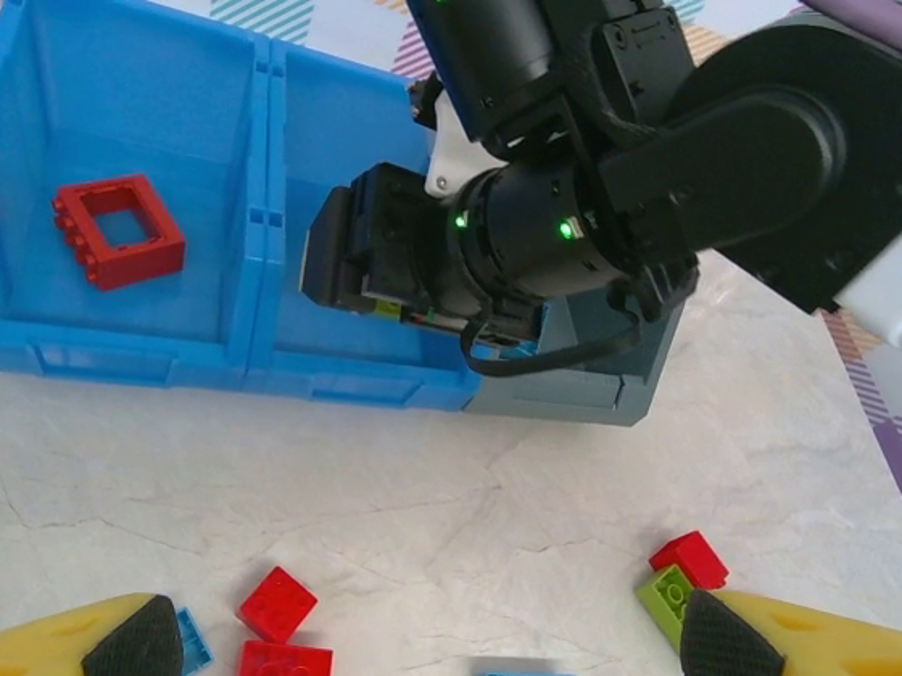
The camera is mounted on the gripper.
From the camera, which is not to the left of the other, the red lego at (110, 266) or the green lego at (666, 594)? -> the green lego
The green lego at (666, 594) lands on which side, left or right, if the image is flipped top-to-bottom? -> right
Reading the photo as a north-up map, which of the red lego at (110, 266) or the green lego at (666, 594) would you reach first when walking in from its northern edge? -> the red lego
